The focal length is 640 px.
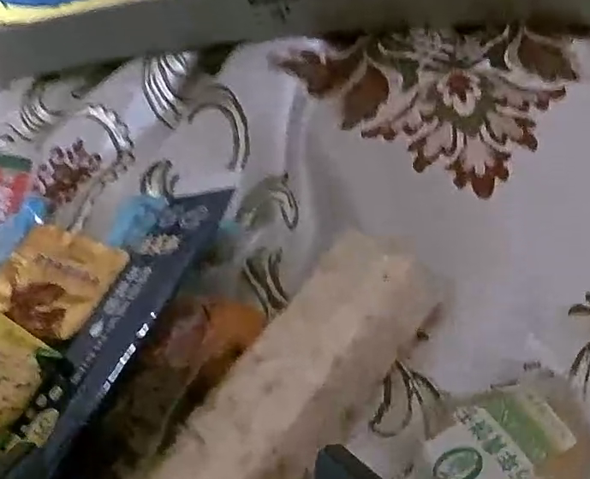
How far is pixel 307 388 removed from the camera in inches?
7.33

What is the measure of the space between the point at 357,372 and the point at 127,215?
12.3cm

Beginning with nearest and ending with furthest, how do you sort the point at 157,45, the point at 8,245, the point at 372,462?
the point at 372,462 → the point at 8,245 → the point at 157,45

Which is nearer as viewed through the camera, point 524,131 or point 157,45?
point 524,131

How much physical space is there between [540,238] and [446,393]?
0.228 feet

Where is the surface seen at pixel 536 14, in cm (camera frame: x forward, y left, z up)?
(26.0, -11.0, 10.0)

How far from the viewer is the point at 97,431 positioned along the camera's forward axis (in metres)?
0.193

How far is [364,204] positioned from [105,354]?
0.117 meters

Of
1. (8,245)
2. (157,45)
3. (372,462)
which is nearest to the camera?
(372,462)

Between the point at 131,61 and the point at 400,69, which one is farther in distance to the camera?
the point at 131,61

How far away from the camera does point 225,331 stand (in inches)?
8.39

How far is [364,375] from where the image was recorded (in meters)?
0.202

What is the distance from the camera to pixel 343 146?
0.268 meters

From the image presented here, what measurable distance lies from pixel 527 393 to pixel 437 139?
0.115 m

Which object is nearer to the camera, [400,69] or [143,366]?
[143,366]

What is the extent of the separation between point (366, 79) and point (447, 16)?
0.048 m

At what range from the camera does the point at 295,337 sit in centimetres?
20.1

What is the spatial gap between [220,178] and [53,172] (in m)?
0.091

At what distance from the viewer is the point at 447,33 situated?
27.2 centimetres

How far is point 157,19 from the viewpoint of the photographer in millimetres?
289

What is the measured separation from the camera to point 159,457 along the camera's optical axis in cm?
18.4

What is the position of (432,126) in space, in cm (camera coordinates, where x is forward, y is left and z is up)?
(25.7, -5.7, 4.7)

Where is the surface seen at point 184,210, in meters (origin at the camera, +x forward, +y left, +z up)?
(0.247, 0.043, 0.011)
